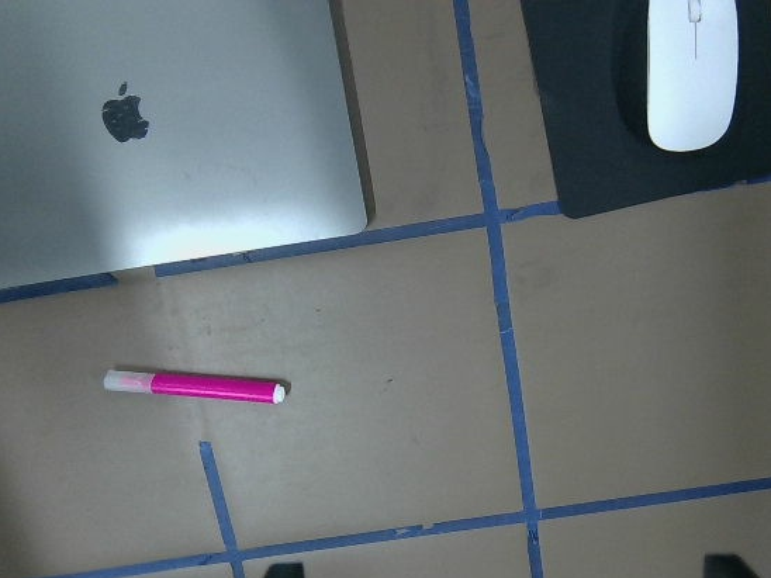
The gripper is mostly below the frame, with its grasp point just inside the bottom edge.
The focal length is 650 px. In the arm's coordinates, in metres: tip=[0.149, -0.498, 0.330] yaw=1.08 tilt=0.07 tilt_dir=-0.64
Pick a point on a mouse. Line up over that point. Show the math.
Mouse: at (691, 34)
Where the gripper would land: (473, 333)
Offset right in the image ≈ 0.143 m
Offset up in the image ≈ 0.201 m
Image right, in the arm's axes = (cos(yaw), sin(yaw)) = (cos(1.08), sin(1.08)) = (0.471, 0.882)
Image up, in the arm's axes = (-sin(yaw), cos(yaw)) = (-0.882, 0.471)
Move = offset right × image right + offset up × image up = 0.143 × (0.471, 0.882) + 0.201 × (-0.882, 0.471) = (-0.110, 0.221) m
New position = tip + move = (0.149, -0.498) + (-0.110, 0.221) = (0.039, -0.277) m
Length of the move = √((-0.110)² + 0.221²) = 0.247 m
Lined up already (within 0.02 m)? 0.247 ≥ 0.02, so no
